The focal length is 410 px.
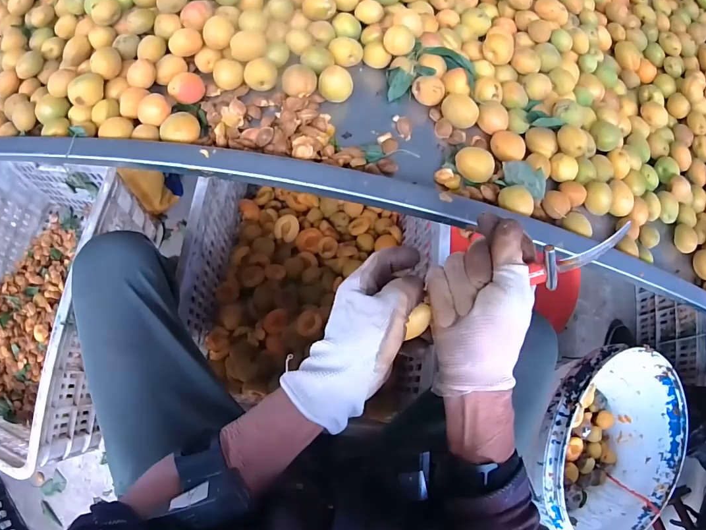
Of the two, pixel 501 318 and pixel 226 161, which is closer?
pixel 501 318

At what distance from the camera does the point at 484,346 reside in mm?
267

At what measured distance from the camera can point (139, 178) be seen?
66.4 cm

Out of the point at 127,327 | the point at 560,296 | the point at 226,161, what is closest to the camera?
the point at 127,327

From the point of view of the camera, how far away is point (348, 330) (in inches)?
10.82

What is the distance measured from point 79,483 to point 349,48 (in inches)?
37.05

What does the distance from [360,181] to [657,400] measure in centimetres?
63.2

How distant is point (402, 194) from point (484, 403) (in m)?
0.201

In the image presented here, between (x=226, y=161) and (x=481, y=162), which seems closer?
(x=226, y=161)

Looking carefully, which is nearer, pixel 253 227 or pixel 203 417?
pixel 203 417

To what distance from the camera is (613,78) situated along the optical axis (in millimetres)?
495

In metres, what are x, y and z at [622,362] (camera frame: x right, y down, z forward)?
(0.499, 0.157, 0.602)

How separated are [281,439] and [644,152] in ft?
2.051

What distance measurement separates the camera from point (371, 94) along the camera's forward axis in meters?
0.483

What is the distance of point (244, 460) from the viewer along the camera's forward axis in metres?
0.243

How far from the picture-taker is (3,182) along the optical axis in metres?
0.591

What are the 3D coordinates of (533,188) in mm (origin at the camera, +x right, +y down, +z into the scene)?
(203, -89, 416)

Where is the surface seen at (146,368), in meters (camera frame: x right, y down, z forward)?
(-0.192, 0.095, 0.335)

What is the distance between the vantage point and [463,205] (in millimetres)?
383

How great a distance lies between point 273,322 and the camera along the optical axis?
64.0 centimetres

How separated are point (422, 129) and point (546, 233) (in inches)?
7.55

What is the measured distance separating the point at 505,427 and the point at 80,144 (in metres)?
0.481

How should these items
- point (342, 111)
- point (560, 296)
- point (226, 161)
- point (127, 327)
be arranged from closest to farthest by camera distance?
point (127, 327)
point (226, 161)
point (342, 111)
point (560, 296)
